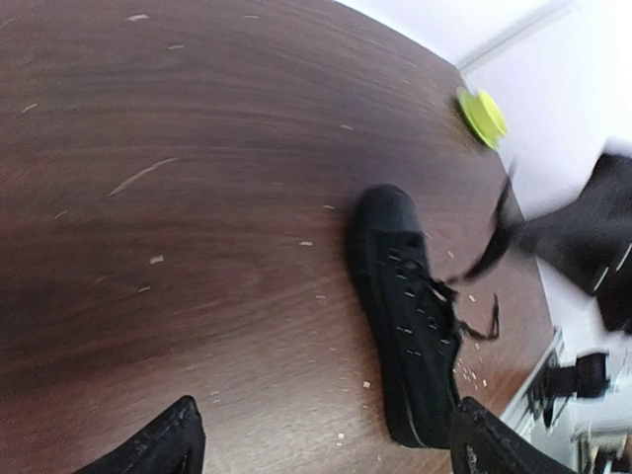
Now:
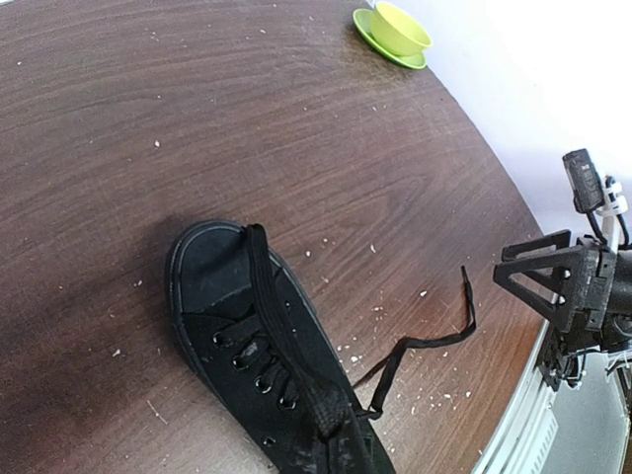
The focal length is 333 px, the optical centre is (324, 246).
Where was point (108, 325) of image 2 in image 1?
[304, 223]
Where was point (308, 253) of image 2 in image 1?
hidden
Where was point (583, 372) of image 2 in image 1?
[556, 421]
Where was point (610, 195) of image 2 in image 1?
moved
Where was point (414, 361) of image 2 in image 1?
hidden
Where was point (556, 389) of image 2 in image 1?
[536, 419]
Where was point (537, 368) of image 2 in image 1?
[526, 395]
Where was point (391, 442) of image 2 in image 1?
hidden
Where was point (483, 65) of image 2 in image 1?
[537, 161]
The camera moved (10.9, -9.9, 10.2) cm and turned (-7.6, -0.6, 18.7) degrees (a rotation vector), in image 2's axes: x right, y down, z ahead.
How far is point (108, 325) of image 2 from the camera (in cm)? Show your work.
In image 1: (304, 223)
Lens distortion: too large to triangulate
Depth ~ 17.3 cm
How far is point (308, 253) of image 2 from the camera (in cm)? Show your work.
In image 1: hidden, so can't triangulate
Depth ~ 26.5 cm
